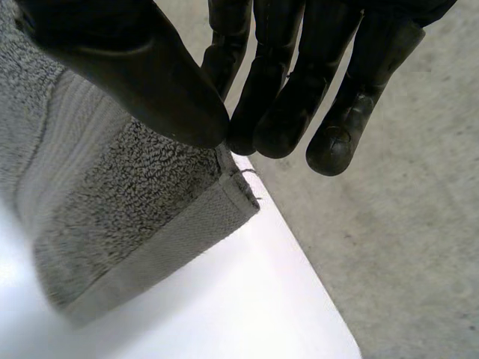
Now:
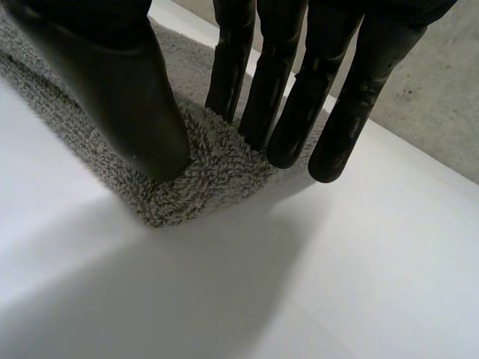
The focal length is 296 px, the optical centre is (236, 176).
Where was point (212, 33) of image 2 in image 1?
hidden
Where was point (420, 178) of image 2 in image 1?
[235, 234]
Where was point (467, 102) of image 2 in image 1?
[318, 189]
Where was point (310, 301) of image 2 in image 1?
out of view
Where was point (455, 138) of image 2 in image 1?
[302, 212]
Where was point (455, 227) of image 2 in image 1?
[207, 278]
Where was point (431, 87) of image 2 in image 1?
[301, 166]
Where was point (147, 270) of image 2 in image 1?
out of view
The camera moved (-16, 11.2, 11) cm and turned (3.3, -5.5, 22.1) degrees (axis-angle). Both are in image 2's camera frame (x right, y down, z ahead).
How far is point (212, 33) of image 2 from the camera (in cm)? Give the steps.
Same point in image 1: hidden, so can't triangulate
Estimated depth ≈ 62.7 cm
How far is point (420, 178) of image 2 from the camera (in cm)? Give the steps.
Same point in image 1: (235, 234)
Lens distortion: small
With the camera's turn undone = (235, 234) rotated by (-3.3, 5.5, -22.1) degrees = (289, 243)
Disparity in x = 289 - 420 = -131 px
Pixels from centre = 289 - 236 = 53 px
Depth = (focal length × move right - pixels from centre × move ahead) / disparity = (296 × (-16) - 53 × 11) / (-131) = (-4736 - 583) / (-131) = -5319 / (-131) = 40.6 cm
